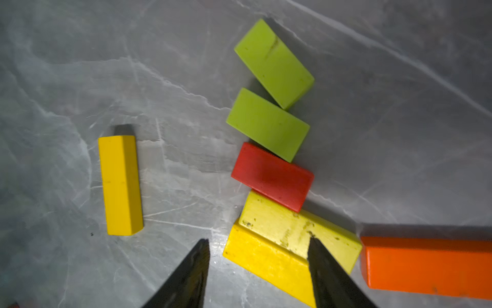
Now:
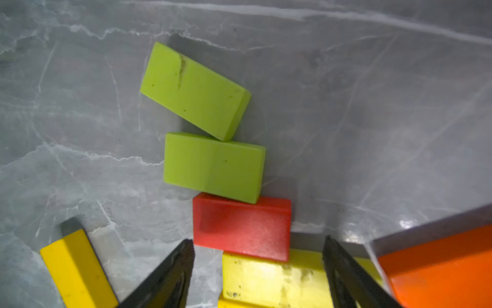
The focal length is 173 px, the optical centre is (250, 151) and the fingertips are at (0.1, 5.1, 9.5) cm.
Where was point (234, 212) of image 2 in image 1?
[271, 163]
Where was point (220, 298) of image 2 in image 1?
[235, 223]
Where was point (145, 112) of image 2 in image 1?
[224, 66]
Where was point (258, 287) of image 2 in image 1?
[268, 224]
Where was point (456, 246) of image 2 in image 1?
[418, 244]
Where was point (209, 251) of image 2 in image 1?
[234, 189]
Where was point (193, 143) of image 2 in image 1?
[261, 102]
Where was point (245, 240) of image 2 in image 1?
[272, 186]
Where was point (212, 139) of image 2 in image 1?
[275, 105]
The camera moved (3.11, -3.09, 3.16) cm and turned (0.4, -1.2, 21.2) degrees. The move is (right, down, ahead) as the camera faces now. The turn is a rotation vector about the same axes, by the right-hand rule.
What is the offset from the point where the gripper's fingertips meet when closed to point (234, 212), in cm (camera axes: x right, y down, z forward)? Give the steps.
Same point in image 1: (271, 163)
Lens distortion: small
With the camera's turn undone = (271, 163) rotated by (-0.4, 1.2, -21.2) degrees = (278, 155)
Disparity in y = 155 - 212 = -57 px
Pixels from centre = 155 - 151 = 4 px
Depth = (focal length * move down - pixels from centre * move ahead) / disparity = (173 * (-3.09) - 4 * 3.16) / (-57) = (-534.57 - 12.64) / (-57) = -547.21 / (-57) = 9.6 cm
Right of the camera: about -0.9 cm
Down from the camera: about 3.2 cm
Offset = (right, down, depth) - fingertips = (-0.9, 3.2, 9.6) - (0.1, 5.1, 9.5) = (-1.0, -1.9, 0.1) cm
Is that point where the fingertips would close? maybe
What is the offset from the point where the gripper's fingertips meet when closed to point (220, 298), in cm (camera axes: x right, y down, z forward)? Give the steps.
Same point in image 1: (235, 223)
Lens distortion: small
With the camera's turn undone = (235, 223) rotated by (-0.4, 1.2, -21.2) degrees = (266, 224)
Disparity in y = 224 - 298 = -74 px
Pixels from centre = 224 - 151 = 73 px
Depth = (focal length * move down - pixels from centre * move ahead) / disparity = (173 * (-3.09) - 73 * 3.16) / (-74) = (-534.57 - 230.68) / (-74) = -765.25 / (-74) = 10.3 cm
Right of the camera: about -1.8 cm
Down from the camera: about 8.2 cm
Offset = (right, down, depth) - fingertips = (-1.8, 8.2, 10.3) - (0.1, 5.1, 9.5) = (-1.9, 3.1, 0.8) cm
Is that point where the fingertips would close? no
